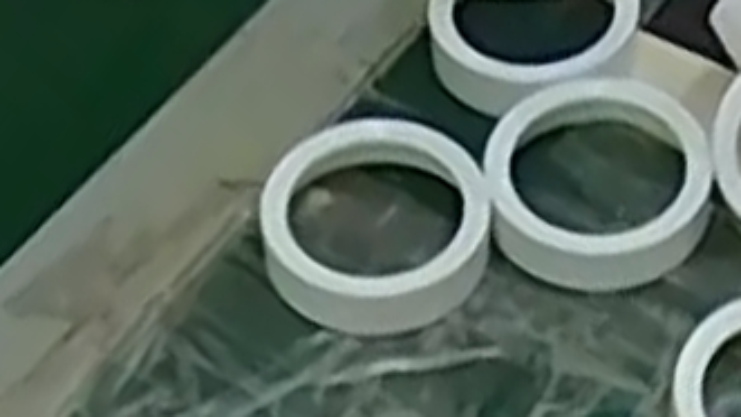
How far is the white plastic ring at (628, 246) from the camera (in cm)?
38.8
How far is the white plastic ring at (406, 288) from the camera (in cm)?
39.2
